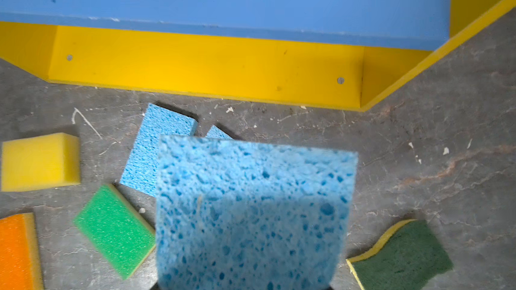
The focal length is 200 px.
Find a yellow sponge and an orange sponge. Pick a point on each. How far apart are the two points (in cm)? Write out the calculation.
Yellow sponge: at (41, 162), depth ≈ 29.7 cm
Orange sponge: at (9, 244), depth ≈ 30.0 cm
Offset in the image plane ≈ 12.7 cm
Depth offset = 30.0 - 29.7 = 0.3 cm
Straight-line distance = √(offset in the image plane² + depth offset²) = √(12.7² + 0.3²) = 12.7 cm
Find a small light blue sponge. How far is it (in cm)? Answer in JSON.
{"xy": [163, 121], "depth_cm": 30.3}
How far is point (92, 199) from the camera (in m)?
0.298
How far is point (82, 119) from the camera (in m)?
0.331
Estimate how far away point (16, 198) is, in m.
0.327
